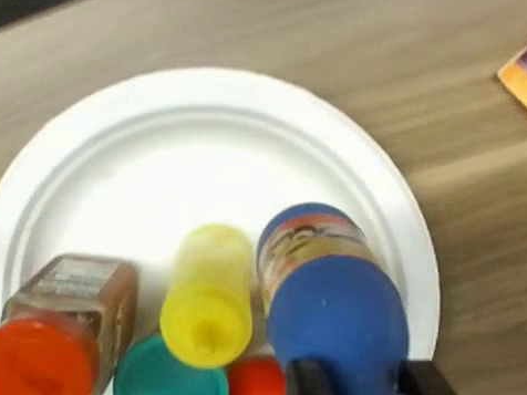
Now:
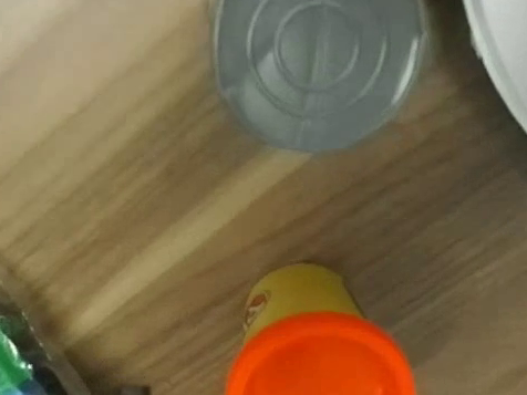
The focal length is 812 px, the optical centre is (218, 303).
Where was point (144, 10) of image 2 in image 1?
out of view
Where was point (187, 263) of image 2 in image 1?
out of view
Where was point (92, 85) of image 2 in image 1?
out of view
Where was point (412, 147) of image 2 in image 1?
out of view
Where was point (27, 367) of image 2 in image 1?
out of view
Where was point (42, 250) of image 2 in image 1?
out of view
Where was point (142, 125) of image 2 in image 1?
out of view
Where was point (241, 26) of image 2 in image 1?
out of view
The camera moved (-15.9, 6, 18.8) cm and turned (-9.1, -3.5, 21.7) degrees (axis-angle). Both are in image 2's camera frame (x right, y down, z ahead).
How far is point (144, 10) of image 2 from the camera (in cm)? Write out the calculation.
In image 1: out of view, so can't triangulate
Depth ≈ 22.4 cm
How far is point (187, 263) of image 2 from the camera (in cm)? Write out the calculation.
In image 1: out of view, so can't triangulate
Depth ≈ 25.8 cm
